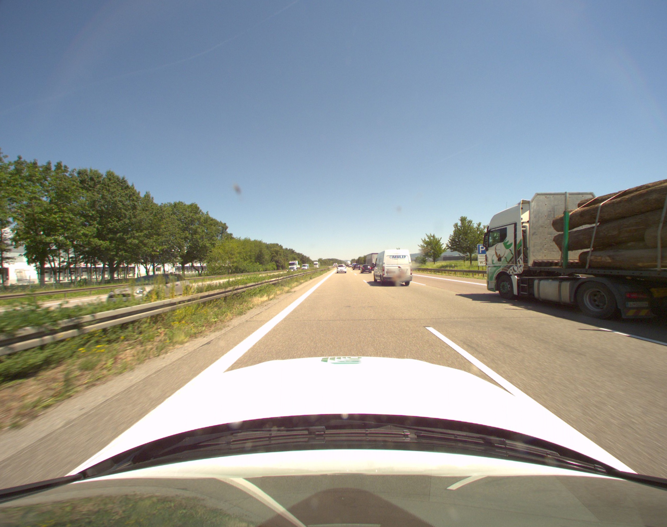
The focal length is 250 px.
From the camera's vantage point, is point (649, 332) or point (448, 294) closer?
point (649, 332)

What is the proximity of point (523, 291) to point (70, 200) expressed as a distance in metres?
51.6

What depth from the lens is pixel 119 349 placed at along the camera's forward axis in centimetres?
431

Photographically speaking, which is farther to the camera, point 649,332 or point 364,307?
point 364,307

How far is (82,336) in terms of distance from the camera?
407 centimetres

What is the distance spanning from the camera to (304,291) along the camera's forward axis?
13999 millimetres

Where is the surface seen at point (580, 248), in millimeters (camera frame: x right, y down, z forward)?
(7775, -425, 7996)

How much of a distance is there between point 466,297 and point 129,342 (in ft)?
35.7

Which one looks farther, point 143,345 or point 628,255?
point 628,255

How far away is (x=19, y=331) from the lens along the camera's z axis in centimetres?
330

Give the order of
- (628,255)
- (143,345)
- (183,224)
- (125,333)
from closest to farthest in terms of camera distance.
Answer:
(143,345) → (125,333) → (628,255) → (183,224)

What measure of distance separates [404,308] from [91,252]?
58.0m

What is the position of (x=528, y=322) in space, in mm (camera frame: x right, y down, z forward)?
(4629, 1449, 6057)

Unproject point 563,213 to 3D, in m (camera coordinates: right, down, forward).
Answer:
(7.16, -1.53, 7.92)

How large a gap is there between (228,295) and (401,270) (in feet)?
33.9

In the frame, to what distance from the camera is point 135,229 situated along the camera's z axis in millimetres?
43609

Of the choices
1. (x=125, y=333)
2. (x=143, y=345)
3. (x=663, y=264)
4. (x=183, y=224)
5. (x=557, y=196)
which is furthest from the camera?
(x=183, y=224)

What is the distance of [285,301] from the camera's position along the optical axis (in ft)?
33.5

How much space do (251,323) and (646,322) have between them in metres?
9.12

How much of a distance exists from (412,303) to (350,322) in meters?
3.62

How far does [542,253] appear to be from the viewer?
8338 millimetres

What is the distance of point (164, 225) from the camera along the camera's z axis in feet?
159

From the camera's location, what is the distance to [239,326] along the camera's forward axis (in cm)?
602
